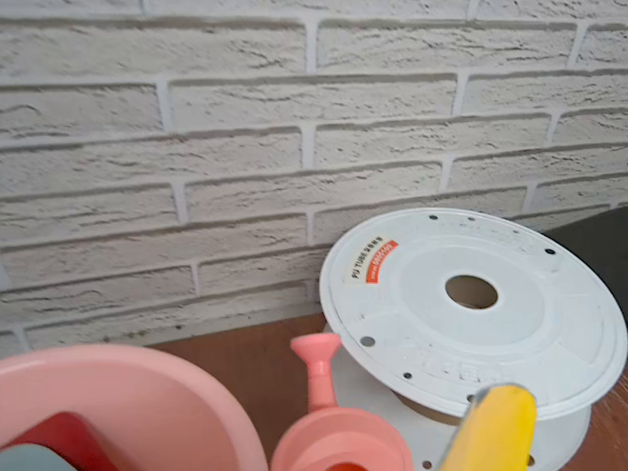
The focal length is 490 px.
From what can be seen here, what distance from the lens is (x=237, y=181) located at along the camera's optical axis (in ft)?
1.743

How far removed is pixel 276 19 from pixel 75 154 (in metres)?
0.210

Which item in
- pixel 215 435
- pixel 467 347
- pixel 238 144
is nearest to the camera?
pixel 215 435

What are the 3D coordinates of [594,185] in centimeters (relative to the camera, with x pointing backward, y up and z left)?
(-66.9, 6.8, -40.9)

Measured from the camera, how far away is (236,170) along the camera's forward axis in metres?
0.526

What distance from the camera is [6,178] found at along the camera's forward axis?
478 millimetres

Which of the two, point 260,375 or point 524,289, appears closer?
point 524,289

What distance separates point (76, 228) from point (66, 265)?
0.138 ft

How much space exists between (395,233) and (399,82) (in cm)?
14.8

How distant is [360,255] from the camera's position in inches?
20.09

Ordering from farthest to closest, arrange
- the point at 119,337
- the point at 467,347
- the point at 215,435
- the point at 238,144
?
the point at 119,337 → the point at 238,144 → the point at 467,347 → the point at 215,435

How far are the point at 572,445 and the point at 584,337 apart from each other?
107 mm

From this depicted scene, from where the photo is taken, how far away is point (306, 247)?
0.593 metres

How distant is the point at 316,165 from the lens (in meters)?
0.542

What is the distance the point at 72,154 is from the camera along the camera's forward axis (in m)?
0.480

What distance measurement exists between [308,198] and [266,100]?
11.0cm

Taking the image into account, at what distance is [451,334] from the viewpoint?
1.378ft

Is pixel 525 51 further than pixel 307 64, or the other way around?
pixel 525 51

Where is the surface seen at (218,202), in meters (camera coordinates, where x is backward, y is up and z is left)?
(-0.538, 0.028, 0.094)

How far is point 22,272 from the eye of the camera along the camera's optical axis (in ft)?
1.720

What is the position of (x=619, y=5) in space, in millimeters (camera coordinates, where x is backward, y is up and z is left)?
(-536, 242, -347)

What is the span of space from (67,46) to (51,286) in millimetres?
225
